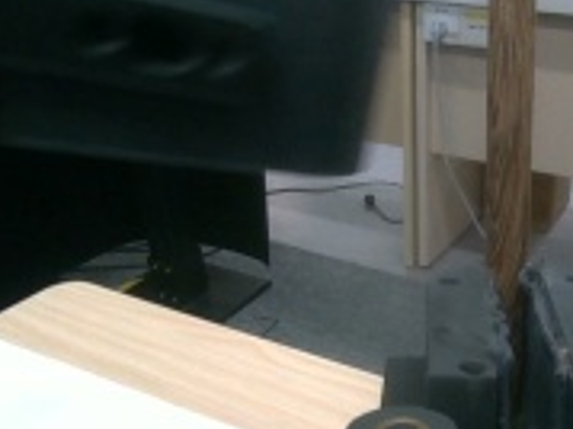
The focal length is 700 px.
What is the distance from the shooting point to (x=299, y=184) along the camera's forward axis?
7.979 ft

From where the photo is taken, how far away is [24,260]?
1599 millimetres

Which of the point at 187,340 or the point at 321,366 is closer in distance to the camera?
the point at 321,366

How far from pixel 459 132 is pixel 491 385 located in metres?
1.615

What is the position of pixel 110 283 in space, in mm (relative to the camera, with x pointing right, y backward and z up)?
(-417, -1830, -173)

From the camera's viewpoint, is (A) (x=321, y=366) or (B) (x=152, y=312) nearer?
(A) (x=321, y=366)

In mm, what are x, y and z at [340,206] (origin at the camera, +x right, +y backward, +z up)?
(178, -2234, 25)

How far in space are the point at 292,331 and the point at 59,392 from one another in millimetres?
1202

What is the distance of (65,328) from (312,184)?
189.6 cm

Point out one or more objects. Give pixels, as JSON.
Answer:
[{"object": "chopstick", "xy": [507, 81]}]

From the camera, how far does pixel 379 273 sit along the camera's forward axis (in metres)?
1.823

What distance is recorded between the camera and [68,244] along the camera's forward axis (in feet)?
5.527

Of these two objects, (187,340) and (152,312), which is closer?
(187,340)

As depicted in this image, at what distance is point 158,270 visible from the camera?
5.663 ft

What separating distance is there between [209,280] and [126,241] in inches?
8.49

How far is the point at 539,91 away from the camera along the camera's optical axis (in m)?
1.451

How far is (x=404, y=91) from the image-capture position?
5.413 ft

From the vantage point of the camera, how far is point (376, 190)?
2334mm
